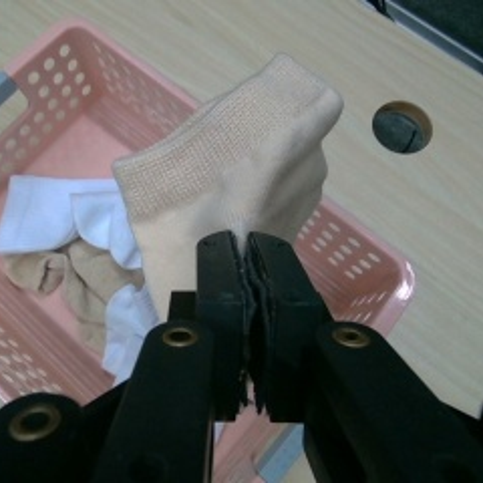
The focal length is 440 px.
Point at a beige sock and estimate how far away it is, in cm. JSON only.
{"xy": [230, 176], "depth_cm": 13.4}
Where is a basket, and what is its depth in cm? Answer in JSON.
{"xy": [103, 107], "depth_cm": 37.5}
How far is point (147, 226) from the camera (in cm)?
14.2
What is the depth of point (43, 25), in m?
0.406
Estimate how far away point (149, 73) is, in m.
0.289
